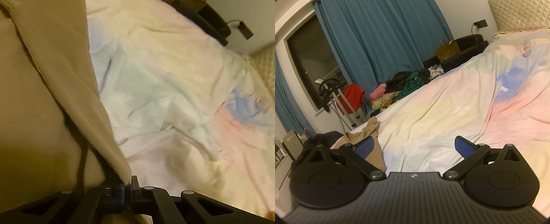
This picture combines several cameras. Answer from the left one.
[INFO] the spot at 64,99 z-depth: 14.9cm
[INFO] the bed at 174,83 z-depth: 32.0cm
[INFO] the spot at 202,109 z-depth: 36.3cm
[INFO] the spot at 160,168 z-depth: 19.3cm
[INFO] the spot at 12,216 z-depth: 5.5cm
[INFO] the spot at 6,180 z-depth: 9.5cm
